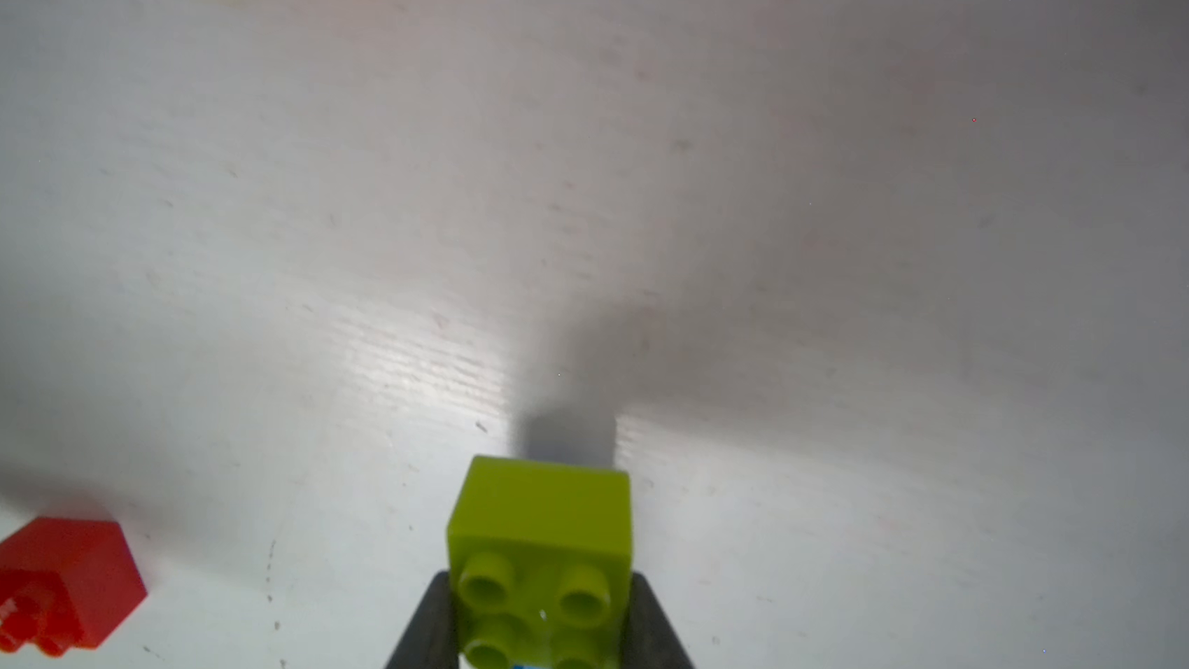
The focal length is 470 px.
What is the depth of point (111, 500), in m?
0.150
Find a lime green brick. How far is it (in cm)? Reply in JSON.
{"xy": [539, 528], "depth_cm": 8.2}
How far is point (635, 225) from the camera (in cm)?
10.5
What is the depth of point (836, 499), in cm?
12.6
